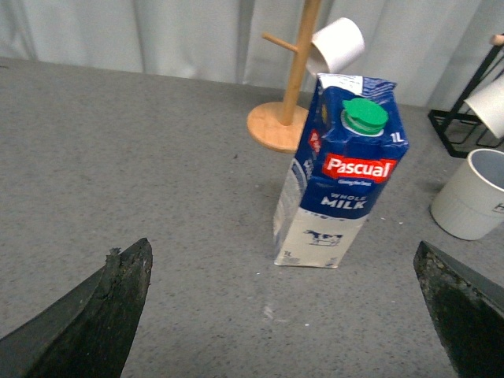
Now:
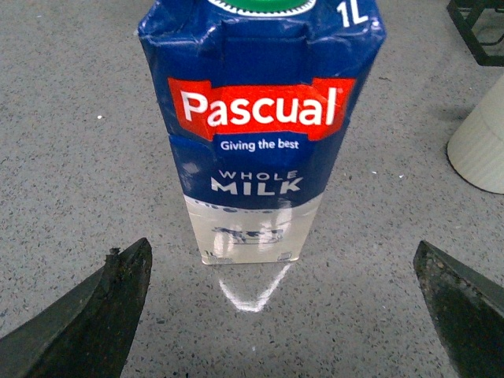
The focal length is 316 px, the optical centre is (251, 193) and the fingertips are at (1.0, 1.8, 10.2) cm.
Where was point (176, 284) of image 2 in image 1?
[259, 276]
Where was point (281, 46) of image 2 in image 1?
[371, 146]
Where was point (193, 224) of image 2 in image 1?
[292, 229]
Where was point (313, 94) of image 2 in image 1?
[379, 164]
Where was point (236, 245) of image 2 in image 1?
[310, 245]
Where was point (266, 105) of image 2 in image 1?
[360, 166]
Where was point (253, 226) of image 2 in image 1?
[329, 230]
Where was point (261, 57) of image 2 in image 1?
[362, 149]
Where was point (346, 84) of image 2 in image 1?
[393, 162]
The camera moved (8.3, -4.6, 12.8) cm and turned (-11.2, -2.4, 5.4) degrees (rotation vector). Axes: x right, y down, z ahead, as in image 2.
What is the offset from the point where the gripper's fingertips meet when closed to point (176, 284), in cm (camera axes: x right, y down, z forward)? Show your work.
Same point in image 1: (259, 276)
Lens distortion: small
Corrected for the turn = (259, 276) rotated by (11.2, 2.4, -5.4) degrees = (277, 211)
Disparity in x = 277 - 176 = 101 px
Pixels from centre = 277 - 251 = 26 px
Depth = (focal length · move right - pixels from centre · move ahead) / disparity = (316 · 8.3 - 26 · 12.8) / 101 = (2622.8 - 332.8) / 101 = 2290 / 101 = 22.7 cm
Right of the camera = (x - centre x) · depth / focal length = (176 - 251) · 22.7 / 316 = -5.4 cm
Down from the camera = (y - centre y) · depth / focal length = (284 - 193) · 22.7 / 316 = 6.5 cm
From the fingertips = (right, down, depth) - fingertips = (-5.4, 6.5, 22.7) - (1.0, 1.8, 10.2) = (-6.4, 4.7, 12.5) cm
Between the fingers? no
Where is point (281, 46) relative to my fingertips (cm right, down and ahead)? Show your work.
Same point in image 1: (371, 146)
Lens distortion: small
Corrected for the turn = (371, 146) rotated by (11.2, 2.4, -5.4) degrees = (385, 66)
Disparity in x = 385 - 281 = 104 px
Pixels from centre = 385 - 251 = 134 px
Depth = (focal length · move right - pixels from centre · move ahead) / disparity = (316 · 8.3 - 134 · 12.8) / 104 = (2622.8 - 1715.2) / 104 = 907.6 / 104 = 8.7 cm
Right of the camera = (x - centre x) · depth / focal length = (281 - 251) · 8.7 / 316 = 0.8 cm
Down from the camera = (y - centre y) · depth / focal length = (46 - 193) · 8.7 / 316 = -4.0 cm
From the fingertips = (right, down, depth) - fingertips = (0.8, -4.0, 8.7) - (1.0, 1.8, 10.2) = (-0.2, -5.8, -1.5) cm
Between the fingers? no
